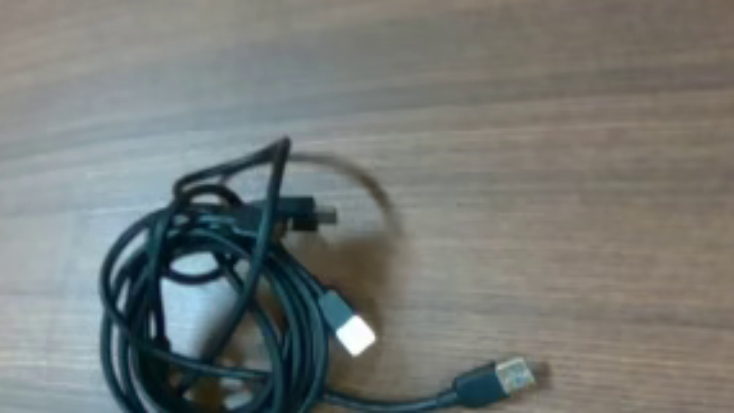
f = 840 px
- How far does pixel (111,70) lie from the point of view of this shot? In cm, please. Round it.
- It's 52 centimetres away.
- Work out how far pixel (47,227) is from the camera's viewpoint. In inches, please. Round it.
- About 20 inches.
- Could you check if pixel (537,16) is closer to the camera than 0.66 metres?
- yes
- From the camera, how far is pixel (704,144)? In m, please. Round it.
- Its depth is about 0.35 metres.
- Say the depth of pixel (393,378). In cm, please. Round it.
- Somewhere near 37 centimetres.
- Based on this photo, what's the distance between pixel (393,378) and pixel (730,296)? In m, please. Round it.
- Roughly 0.14 metres in a straight line.
